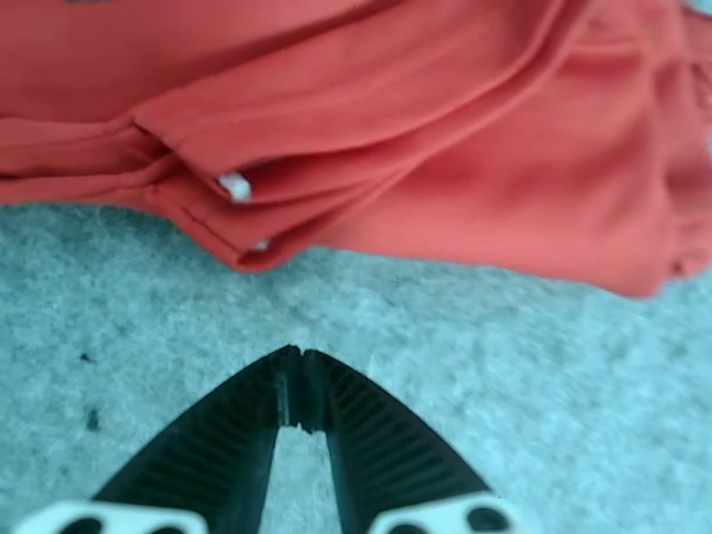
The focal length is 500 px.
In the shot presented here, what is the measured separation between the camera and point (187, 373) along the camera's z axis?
0.16 meters

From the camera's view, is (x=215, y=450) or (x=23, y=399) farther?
(x=23, y=399)

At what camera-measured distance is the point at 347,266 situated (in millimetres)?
154

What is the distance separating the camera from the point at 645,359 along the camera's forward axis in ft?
0.51

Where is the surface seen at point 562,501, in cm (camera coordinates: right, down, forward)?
(6.8, 7.6, 16.3)

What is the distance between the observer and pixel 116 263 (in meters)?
0.16

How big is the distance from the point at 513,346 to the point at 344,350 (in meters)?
0.05

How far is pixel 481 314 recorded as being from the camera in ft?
0.51

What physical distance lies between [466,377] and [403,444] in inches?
2.77

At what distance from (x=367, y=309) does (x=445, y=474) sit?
75 mm

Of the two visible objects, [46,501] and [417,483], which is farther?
[46,501]

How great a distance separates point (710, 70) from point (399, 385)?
12.5 centimetres

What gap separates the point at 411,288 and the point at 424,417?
0.137ft

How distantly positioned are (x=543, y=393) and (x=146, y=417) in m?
0.13

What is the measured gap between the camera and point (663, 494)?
0.528ft

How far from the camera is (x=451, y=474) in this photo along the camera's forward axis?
0.08 m

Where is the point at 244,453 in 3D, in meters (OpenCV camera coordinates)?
(-0.019, 0.034, 0.091)

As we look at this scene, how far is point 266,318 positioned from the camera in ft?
0.52

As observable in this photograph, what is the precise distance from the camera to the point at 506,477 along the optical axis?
162 mm

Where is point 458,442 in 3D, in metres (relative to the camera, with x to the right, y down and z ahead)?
(0.034, 0.057, 0.161)

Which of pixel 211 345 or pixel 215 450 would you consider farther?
pixel 211 345
